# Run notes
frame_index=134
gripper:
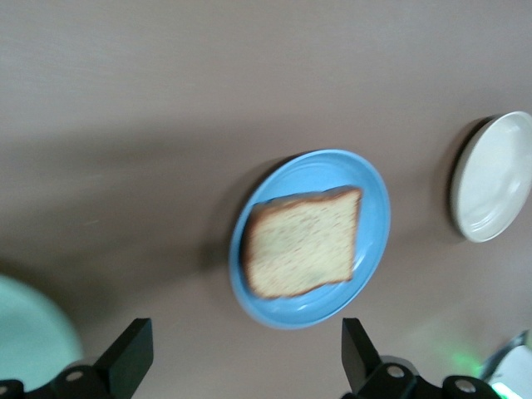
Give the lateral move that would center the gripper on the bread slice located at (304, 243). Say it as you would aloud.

Right: two inches.

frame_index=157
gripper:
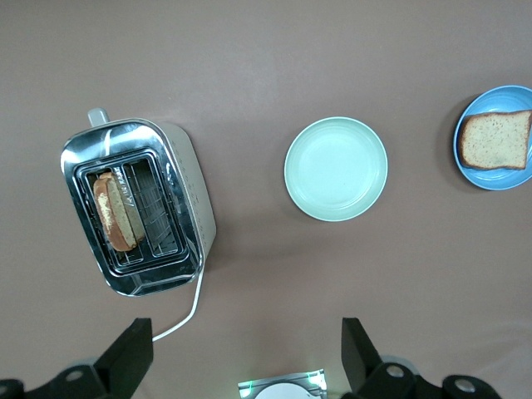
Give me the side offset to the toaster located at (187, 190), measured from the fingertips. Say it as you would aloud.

Left: four inches.

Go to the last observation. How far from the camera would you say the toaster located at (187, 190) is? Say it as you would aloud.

Eighteen inches.

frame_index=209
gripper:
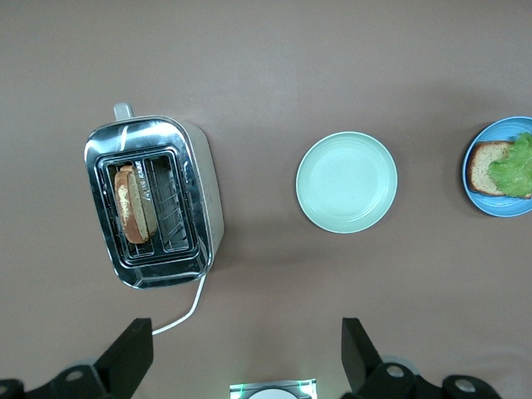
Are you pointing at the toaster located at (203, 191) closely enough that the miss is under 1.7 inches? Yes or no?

No.

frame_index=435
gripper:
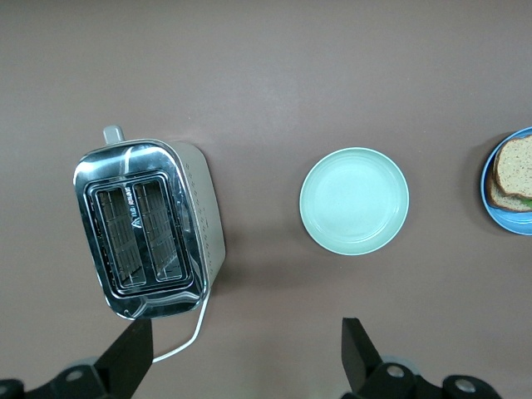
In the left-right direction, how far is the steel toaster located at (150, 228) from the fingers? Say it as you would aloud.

Left: six inches.

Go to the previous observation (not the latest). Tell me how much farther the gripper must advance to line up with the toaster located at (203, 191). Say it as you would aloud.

Twelve inches.

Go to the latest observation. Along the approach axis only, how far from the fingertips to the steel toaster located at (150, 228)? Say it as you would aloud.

Eleven inches.

